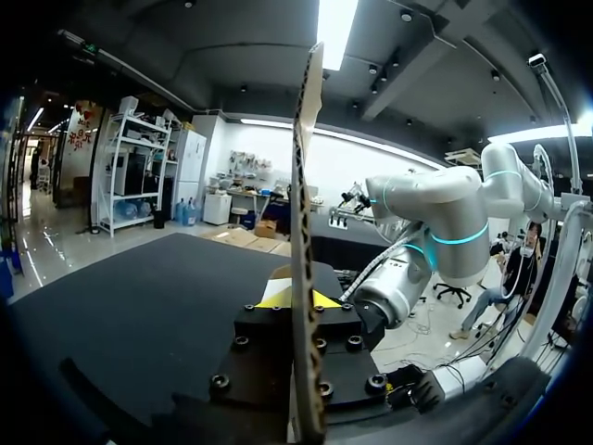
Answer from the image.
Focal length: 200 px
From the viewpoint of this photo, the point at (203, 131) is 4.22 metres away.
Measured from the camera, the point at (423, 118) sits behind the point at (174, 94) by 0.62 metres.
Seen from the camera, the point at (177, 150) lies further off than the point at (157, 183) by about 0.44 metres.
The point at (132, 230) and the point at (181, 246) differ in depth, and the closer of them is the point at (181, 246).
